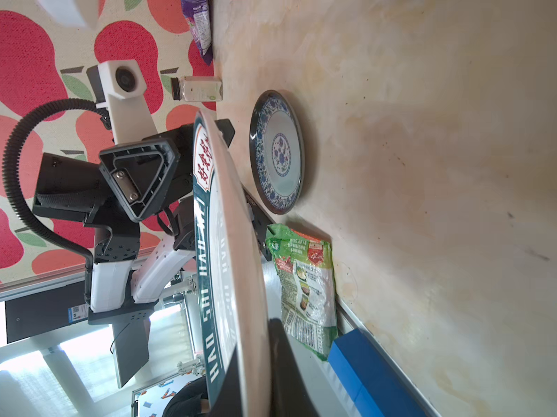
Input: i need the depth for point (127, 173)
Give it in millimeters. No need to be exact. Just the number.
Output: 188
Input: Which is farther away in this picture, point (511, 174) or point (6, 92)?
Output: point (6, 92)
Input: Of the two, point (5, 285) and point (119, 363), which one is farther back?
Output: point (119, 363)
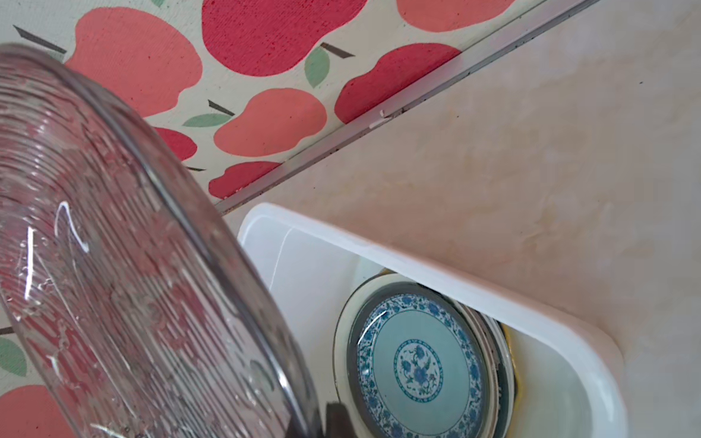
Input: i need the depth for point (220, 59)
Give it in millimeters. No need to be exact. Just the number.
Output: 430
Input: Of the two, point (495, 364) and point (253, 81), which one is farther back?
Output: point (253, 81)
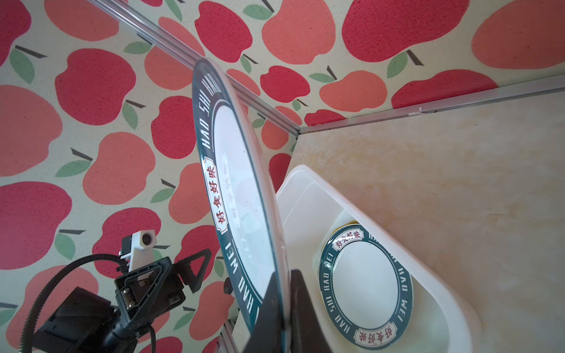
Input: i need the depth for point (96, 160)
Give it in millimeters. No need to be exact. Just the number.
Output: 520
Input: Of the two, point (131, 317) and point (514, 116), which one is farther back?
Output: point (514, 116)
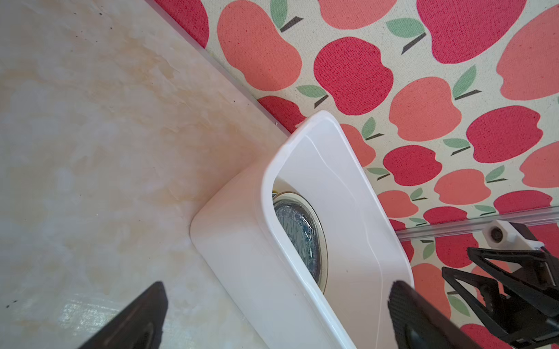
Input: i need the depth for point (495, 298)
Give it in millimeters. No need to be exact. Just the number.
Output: 263
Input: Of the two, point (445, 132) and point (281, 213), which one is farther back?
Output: point (445, 132)
